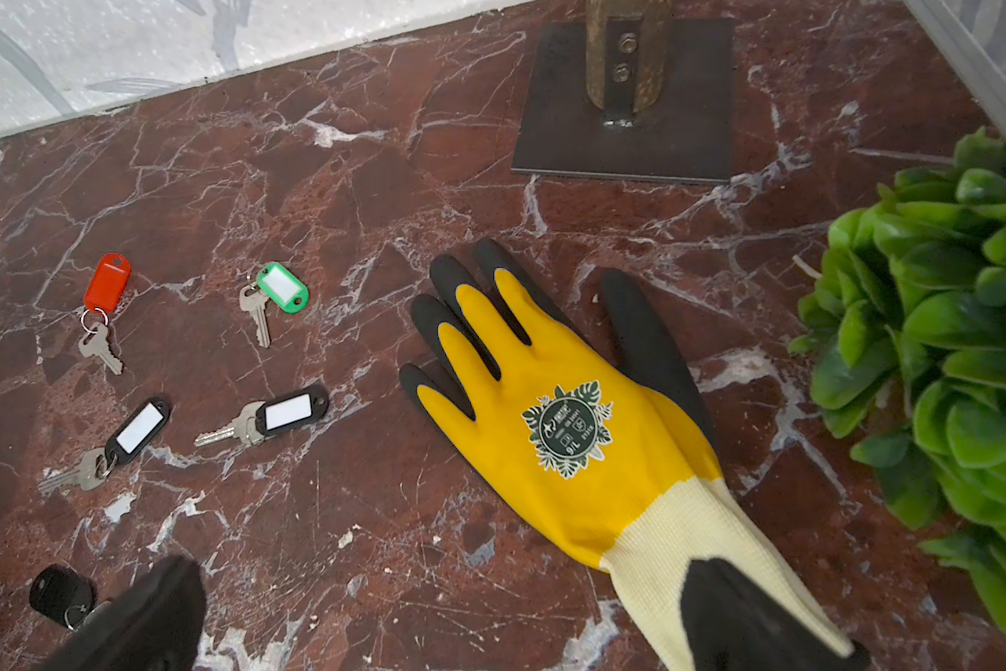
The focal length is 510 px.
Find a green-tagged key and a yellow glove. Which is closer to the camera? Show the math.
Green-tagged key: at (279, 282), depth ≈ 37.2 cm
Yellow glove: at (585, 445), depth ≈ 25.3 cm
Comparison: 25.3 < 37.2
Closer: yellow glove
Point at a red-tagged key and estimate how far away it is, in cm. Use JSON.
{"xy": [113, 270], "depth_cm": 40.3}
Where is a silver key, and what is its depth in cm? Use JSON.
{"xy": [93, 345], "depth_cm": 38.7}
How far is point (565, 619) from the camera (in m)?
0.25
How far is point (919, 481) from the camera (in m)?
0.17
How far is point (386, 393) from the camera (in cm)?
31.8
